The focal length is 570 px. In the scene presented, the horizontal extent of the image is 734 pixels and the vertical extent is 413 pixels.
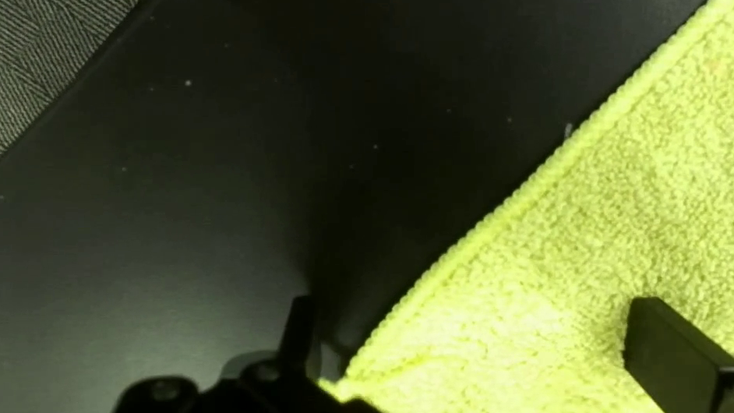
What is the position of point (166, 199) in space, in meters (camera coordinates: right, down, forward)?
(-0.057, -0.002, 0.164)

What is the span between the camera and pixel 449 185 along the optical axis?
0.159m

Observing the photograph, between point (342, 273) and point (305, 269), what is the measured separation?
1.1 centimetres

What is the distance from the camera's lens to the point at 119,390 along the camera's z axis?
6.90 inches

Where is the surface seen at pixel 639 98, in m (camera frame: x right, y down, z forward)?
(0.071, -0.028, 0.151)

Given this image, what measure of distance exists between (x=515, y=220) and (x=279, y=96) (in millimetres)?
73

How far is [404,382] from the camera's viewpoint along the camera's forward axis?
0.555ft

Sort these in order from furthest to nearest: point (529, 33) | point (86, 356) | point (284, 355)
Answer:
1. point (86, 356)
2. point (529, 33)
3. point (284, 355)

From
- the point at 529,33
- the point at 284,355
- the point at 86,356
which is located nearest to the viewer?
the point at 284,355

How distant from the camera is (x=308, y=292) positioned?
0.167m

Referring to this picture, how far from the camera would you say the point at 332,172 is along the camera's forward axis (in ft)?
0.526

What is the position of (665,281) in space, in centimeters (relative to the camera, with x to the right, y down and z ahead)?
(8.3, 2.1, 15.9)

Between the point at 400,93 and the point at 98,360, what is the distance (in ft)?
0.399

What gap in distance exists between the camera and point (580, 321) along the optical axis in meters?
0.163

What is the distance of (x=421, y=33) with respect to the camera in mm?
153

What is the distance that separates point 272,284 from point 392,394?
0.049 meters

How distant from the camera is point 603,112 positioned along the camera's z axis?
0.152 meters

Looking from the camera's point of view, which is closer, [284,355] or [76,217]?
[284,355]

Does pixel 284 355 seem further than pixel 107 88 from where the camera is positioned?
No

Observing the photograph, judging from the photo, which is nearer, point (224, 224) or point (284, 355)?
point (284, 355)

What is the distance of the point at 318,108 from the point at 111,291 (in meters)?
0.083

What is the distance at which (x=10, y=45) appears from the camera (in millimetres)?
919

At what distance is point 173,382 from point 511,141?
104mm
